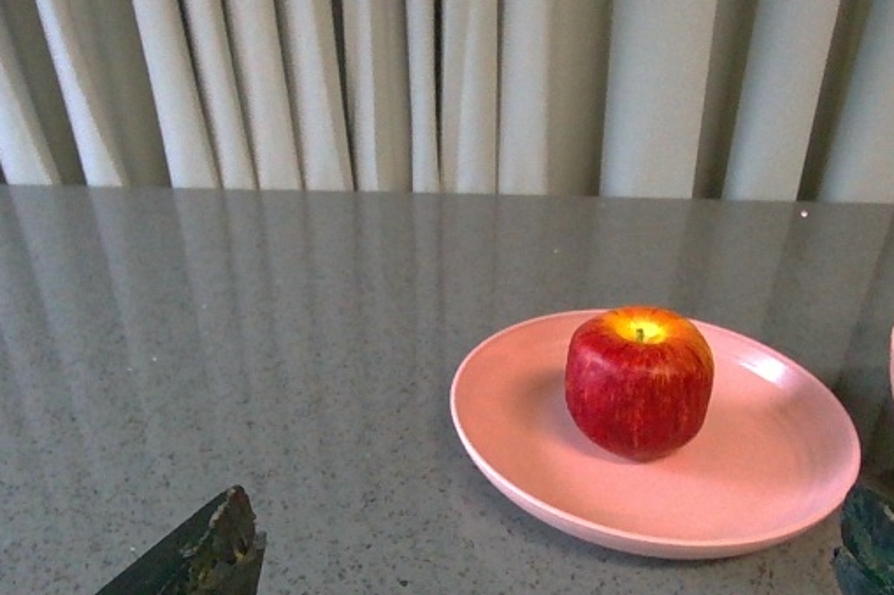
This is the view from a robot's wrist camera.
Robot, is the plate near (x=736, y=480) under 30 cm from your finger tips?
Yes.
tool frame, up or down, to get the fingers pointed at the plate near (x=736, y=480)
Down.
